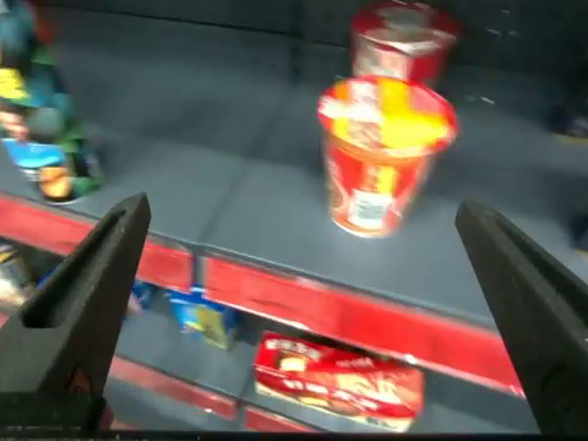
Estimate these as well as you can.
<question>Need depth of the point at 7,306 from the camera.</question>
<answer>That's 74.8 cm.</answer>
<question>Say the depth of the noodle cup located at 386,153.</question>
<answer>The noodle cup located at 386,153 sits about 27.3 cm away.</answer>
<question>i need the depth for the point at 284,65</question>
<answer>51.8 cm or so.</answer>
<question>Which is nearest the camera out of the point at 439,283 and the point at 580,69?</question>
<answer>Should be the point at 439,283.</answer>
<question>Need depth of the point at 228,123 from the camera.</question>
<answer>About 46.0 cm.</answer>
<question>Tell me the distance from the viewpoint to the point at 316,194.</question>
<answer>Approximately 38.5 cm.</answer>
